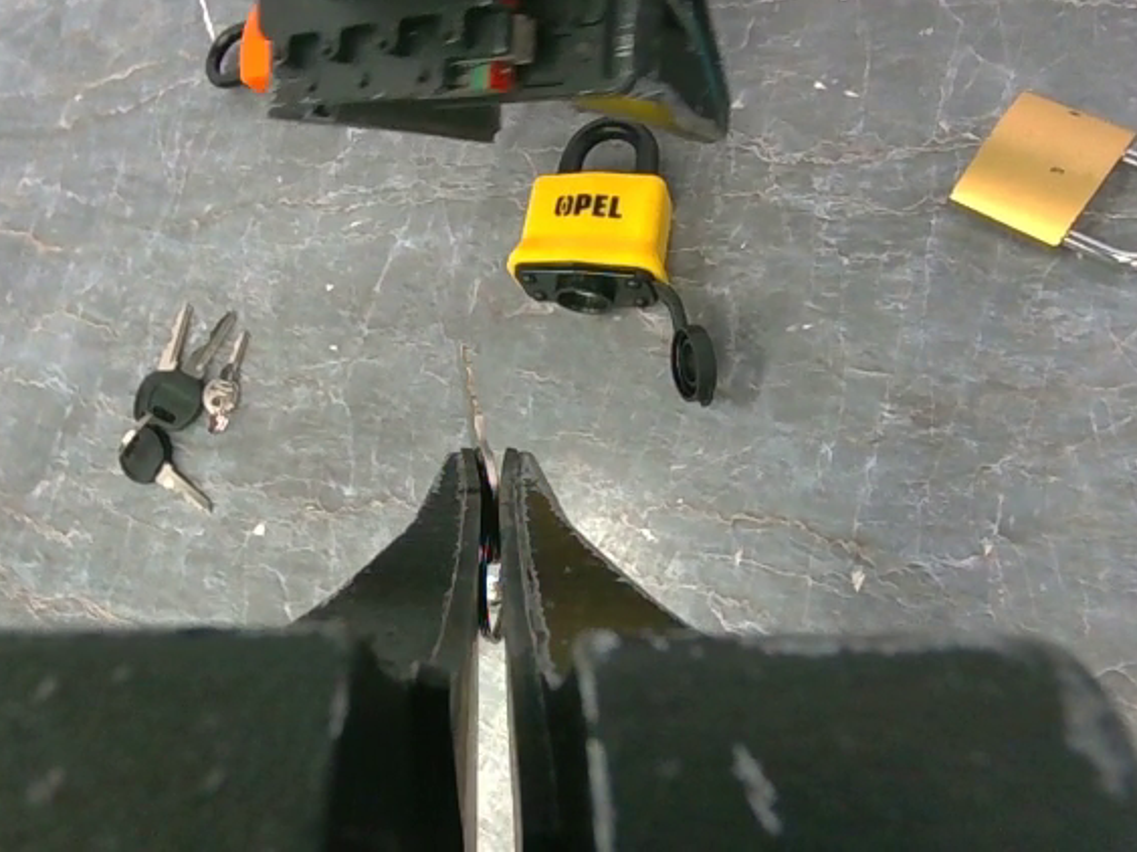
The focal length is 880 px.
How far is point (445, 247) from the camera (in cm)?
32.6
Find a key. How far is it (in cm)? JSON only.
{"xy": [146, 447], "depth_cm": 35.4}
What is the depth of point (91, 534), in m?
0.363
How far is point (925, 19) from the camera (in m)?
0.271
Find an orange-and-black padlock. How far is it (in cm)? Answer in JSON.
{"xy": [586, 265], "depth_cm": 26.5}
